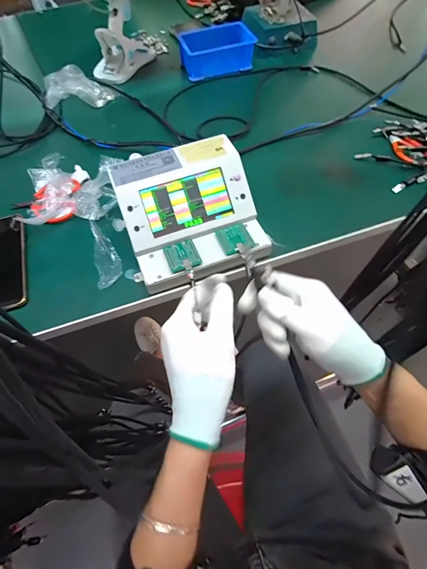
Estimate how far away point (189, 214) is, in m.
0.371
